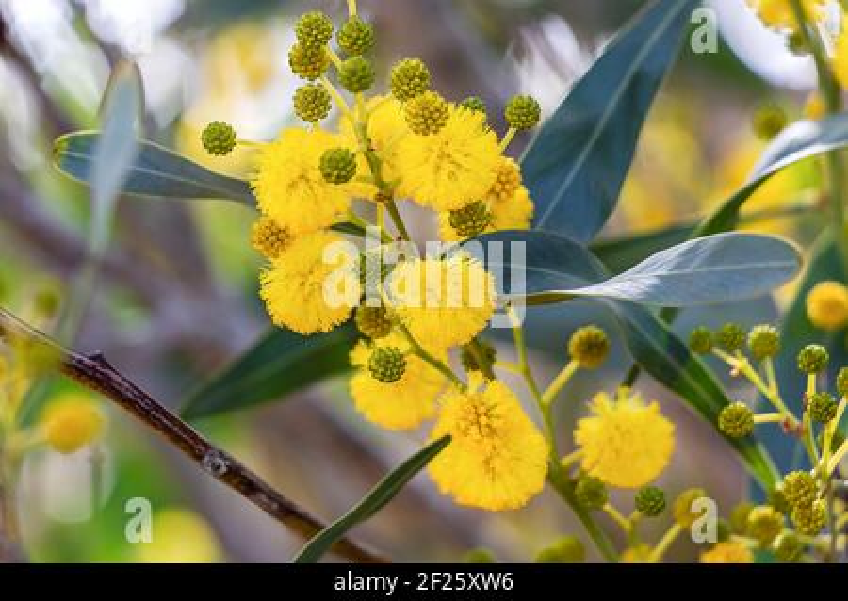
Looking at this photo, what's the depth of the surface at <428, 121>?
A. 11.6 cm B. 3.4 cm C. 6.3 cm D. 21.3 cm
D.
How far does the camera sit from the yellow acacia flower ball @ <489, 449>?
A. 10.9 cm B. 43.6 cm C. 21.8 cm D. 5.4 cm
C.
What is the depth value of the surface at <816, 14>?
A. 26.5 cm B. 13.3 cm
A.
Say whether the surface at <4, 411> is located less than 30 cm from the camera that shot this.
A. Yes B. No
A.
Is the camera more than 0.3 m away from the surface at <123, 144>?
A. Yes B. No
B.
